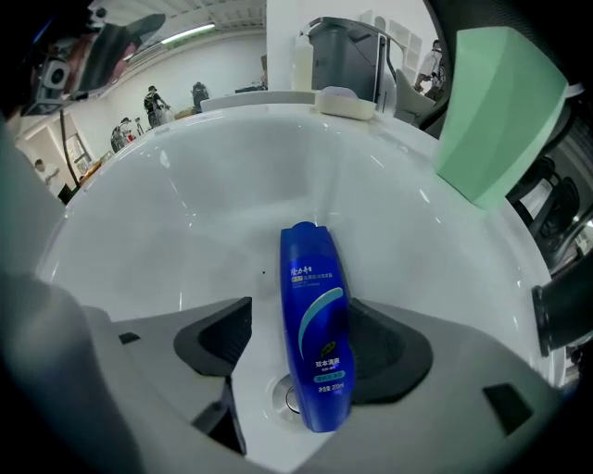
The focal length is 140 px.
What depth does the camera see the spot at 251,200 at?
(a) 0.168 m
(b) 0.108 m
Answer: a
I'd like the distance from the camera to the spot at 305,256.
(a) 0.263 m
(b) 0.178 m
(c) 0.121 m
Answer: c
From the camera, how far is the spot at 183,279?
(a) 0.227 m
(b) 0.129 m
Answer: b
